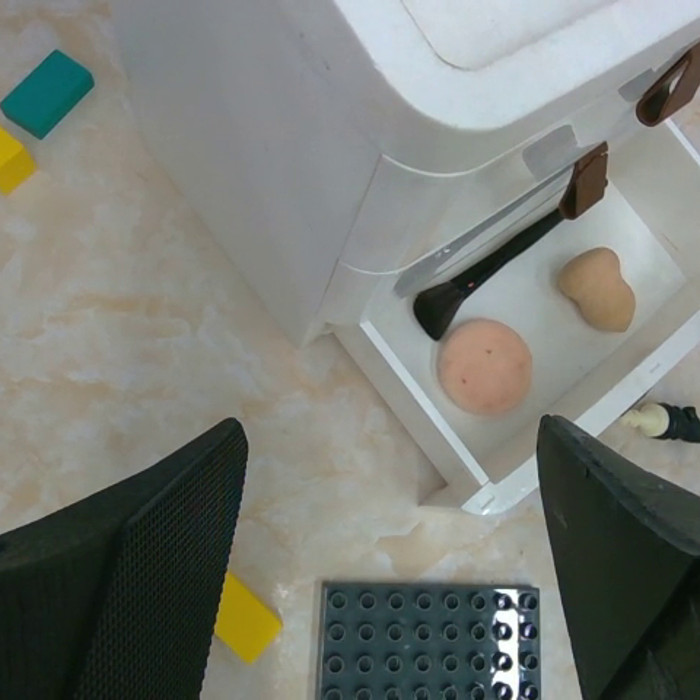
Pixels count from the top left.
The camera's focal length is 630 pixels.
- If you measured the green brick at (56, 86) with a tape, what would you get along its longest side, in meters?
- About 0.051 meters
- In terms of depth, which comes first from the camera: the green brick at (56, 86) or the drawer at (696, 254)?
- The green brick
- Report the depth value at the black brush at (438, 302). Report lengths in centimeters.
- About 38.1 centimeters
